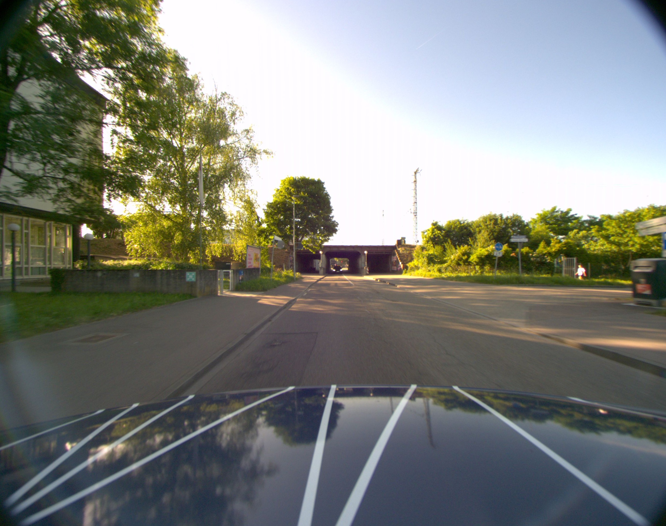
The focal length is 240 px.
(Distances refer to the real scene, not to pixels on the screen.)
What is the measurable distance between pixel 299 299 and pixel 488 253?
22.7m

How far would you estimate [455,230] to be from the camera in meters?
41.9

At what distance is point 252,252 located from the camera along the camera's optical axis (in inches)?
922

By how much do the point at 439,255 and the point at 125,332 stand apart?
37022mm

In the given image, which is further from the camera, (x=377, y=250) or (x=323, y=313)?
(x=377, y=250)

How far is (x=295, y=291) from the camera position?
49.9ft

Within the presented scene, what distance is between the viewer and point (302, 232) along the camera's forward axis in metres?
25.9

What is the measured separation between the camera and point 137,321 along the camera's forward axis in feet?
21.5

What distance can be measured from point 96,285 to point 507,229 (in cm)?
4482

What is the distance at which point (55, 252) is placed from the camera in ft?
58.1

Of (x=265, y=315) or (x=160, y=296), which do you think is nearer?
(x=265, y=315)

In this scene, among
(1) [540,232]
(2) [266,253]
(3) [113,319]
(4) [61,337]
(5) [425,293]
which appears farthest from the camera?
(1) [540,232]

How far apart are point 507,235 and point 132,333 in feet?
143

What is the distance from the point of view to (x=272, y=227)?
27070 millimetres

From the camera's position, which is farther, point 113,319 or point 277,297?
point 277,297

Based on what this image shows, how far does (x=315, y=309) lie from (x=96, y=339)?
6.05 metres

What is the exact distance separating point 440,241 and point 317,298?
35438 mm

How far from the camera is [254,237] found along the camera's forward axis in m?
27.5

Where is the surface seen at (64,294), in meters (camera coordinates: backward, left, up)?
(-10.21, 11.55, -1.35)

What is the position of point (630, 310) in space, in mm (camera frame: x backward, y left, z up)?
(-7809, -9881, -1595)

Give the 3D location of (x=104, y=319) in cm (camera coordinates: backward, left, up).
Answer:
(-634, 612, -152)

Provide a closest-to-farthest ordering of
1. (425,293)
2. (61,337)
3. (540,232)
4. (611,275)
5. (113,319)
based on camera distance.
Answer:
(61,337)
(113,319)
(425,293)
(611,275)
(540,232)

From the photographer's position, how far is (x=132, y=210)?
65.8 ft
